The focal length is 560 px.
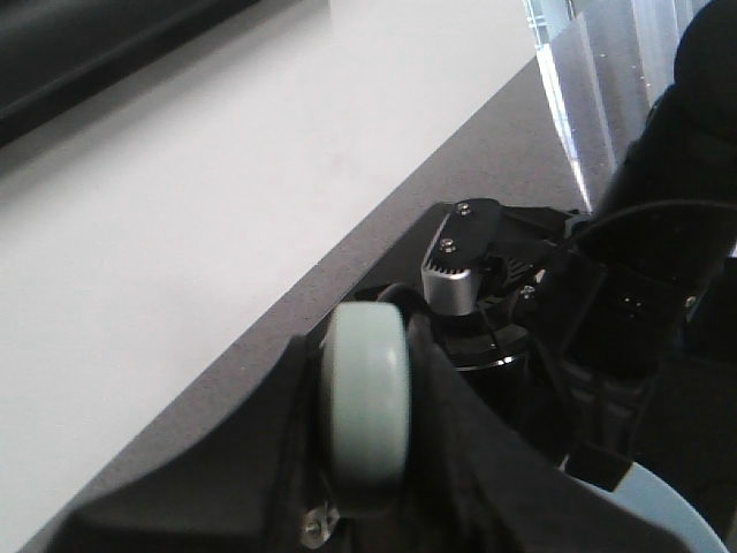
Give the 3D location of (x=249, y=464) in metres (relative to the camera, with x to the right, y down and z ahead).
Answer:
(-0.015, 0.027, 0.071)

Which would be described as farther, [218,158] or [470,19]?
[470,19]

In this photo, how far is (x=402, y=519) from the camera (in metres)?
0.101

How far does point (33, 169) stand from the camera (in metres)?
0.500

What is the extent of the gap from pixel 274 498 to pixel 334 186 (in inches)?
27.11

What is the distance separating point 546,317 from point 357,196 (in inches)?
20.43

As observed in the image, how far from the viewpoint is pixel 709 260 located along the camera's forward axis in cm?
24.1

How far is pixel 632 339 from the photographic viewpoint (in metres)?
0.259

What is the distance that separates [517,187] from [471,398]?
25.43 inches

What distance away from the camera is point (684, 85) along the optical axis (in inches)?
8.58

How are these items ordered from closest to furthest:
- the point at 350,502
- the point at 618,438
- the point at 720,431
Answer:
the point at 350,502 < the point at 618,438 < the point at 720,431

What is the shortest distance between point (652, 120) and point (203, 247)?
49.0 centimetres

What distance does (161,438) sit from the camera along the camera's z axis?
595mm

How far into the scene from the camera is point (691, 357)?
40.7cm

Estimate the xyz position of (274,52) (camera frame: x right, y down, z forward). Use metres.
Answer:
(-0.109, -0.228, 0.651)

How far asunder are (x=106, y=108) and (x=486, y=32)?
0.617 m

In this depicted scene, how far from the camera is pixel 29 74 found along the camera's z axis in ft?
1.459

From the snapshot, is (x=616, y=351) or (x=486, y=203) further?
(x=486, y=203)

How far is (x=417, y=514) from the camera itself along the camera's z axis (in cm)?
9.2

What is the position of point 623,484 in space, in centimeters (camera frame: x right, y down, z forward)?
(15.2, 14.0, 34.2)

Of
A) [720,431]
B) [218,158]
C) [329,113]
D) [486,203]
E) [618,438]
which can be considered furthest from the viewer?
[329,113]

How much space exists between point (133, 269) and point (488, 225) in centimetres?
42.3

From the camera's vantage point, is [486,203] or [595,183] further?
[595,183]
